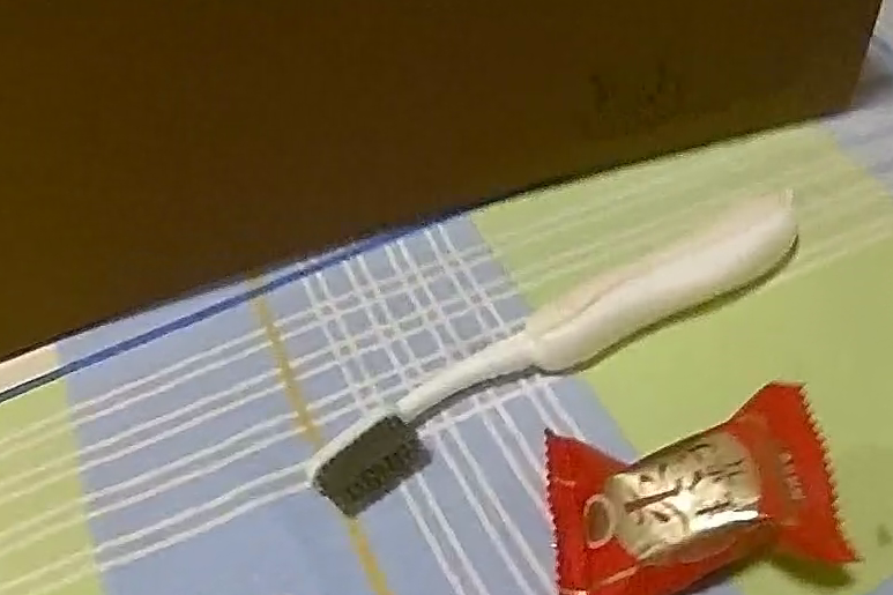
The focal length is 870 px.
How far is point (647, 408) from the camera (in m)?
0.25
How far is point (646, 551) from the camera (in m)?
0.20
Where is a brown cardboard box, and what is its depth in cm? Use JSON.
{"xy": [211, 24], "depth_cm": 19.4}
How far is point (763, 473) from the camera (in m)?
0.20
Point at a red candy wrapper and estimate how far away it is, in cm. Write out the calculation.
Location: (641, 530)
Edges: (555, 537), (827, 463)
Apparent span = sqrt((827 - 555)^2 + (537 - 463)^2) = 282 px
Physical span ≈ 6.9 cm
Distance from the camera = focal length * physical span / apparent span = 870 * 6.9 / 282 = 21.3 cm
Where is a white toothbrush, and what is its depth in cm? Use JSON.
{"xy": [757, 232], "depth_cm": 26.7}
